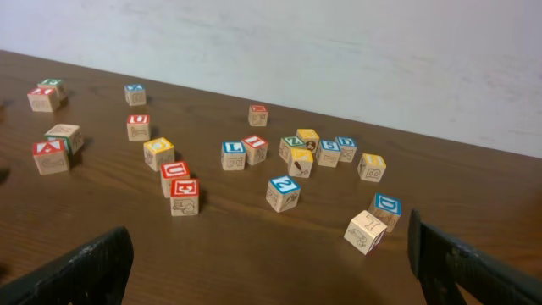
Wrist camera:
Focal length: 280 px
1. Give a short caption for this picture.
Toy blocks scattered on a dark tabletop
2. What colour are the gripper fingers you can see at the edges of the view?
The gripper fingers are black.
3. What's the distance from my viewpoint to the spot at pixel column 58, row 146?
33.4 cm
4. How far does the camera sit from the point at column 366, row 230?
29.6 cm
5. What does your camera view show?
Many small wooden cubes with coloured, marked faces are scattered across a dark brown surface in front of a pale wall, with the black gripper fingers at the lower edges.
6. depth from camera for the spot at pixel column 498, row 135
57.7 cm
7. Camera distance of the spot at pixel column 298, row 24?
53.2 cm
